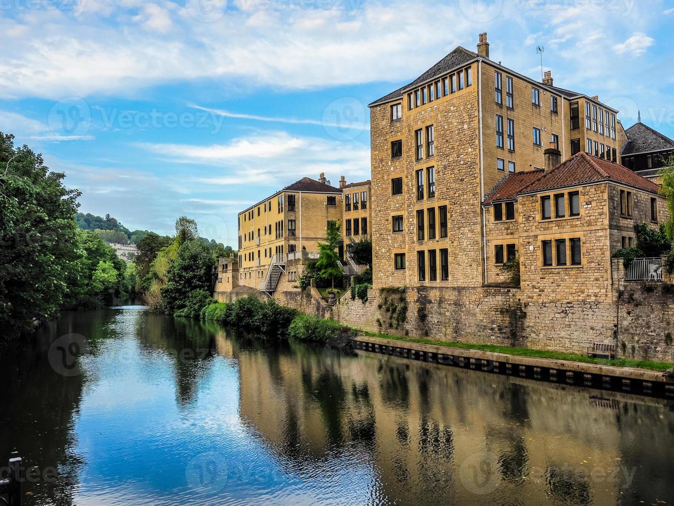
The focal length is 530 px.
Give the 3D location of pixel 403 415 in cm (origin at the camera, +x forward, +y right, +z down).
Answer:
(2070, 257, 631)

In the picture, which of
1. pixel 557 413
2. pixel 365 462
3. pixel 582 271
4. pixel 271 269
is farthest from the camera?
pixel 271 269

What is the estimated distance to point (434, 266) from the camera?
35750mm

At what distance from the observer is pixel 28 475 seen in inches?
586

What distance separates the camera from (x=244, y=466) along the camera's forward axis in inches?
613

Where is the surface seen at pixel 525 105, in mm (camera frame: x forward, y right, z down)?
(36812, 13018, -10219)

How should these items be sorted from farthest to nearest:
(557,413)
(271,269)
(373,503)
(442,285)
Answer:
(271,269) → (442,285) → (557,413) → (373,503)

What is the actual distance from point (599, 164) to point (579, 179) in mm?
2294

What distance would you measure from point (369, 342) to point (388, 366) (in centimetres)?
577

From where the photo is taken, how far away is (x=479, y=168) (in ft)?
108

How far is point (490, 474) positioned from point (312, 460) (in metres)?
5.14

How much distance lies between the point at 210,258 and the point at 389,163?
44.1 m

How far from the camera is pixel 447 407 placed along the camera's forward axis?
21.5 meters

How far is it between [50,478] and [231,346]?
27403 millimetres

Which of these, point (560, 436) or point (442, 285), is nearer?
point (560, 436)

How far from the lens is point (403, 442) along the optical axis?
17.4 metres

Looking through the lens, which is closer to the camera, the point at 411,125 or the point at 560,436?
the point at 560,436

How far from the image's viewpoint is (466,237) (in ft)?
110

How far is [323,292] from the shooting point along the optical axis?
4622cm

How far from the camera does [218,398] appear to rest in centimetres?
2433

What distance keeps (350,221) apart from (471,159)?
23.6 m

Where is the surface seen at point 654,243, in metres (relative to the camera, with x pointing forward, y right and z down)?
(27.16, 16.21, -0.49)
